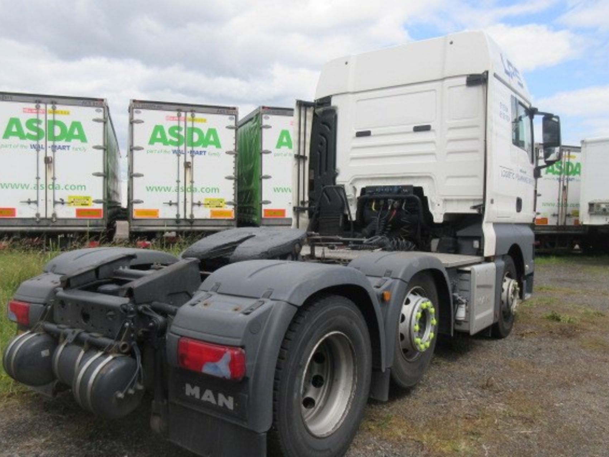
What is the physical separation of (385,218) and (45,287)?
360 cm

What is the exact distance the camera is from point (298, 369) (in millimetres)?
2623

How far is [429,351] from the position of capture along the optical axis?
4193 millimetres

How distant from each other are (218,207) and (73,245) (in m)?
3.53

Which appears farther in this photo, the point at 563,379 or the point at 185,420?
the point at 563,379

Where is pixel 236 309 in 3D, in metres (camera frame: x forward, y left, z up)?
(2.47, 0.33, -0.39)

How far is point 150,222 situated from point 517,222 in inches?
312

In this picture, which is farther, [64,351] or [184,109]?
[184,109]

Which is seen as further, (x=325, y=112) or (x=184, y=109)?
(x=184, y=109)

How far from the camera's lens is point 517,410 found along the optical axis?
12.5 feet

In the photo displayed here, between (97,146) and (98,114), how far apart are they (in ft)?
2.18

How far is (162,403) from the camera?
267 centimetres

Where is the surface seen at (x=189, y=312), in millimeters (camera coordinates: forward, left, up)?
(2534, 565, -411)

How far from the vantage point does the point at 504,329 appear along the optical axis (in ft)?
19.5

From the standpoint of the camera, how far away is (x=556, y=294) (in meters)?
9.55

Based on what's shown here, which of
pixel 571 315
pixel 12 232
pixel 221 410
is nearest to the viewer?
pixel 221 410

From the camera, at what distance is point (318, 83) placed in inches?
251

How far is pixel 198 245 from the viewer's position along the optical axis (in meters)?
3.84

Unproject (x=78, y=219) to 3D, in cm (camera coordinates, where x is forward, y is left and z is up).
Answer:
(1105, 487, 19)

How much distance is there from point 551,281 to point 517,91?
6.69 metres

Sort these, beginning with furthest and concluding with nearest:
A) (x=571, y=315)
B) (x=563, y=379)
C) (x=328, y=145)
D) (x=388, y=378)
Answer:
(x=571, y=315) > (x=328, y=145) > (x=563, y=379) > (x=388, y=378)

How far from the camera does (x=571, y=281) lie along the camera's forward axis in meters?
11.5

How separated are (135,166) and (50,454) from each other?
894 cm
